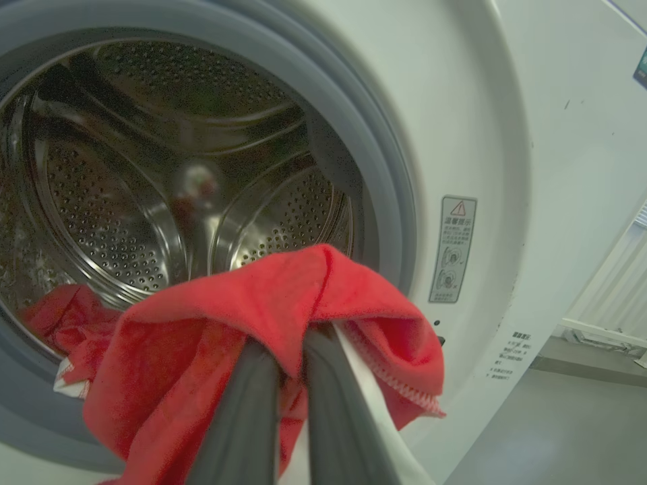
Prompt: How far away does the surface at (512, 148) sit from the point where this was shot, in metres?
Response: 0.220m, roughly.

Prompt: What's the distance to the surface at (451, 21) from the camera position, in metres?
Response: Its depth is about 0.186m.

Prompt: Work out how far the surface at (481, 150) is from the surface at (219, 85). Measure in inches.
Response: My estimate is 15.2in.

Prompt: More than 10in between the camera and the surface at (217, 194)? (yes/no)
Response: yes

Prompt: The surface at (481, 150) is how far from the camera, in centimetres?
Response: About 22.4cm.

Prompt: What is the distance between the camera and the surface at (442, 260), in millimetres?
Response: I'd say 250mm.

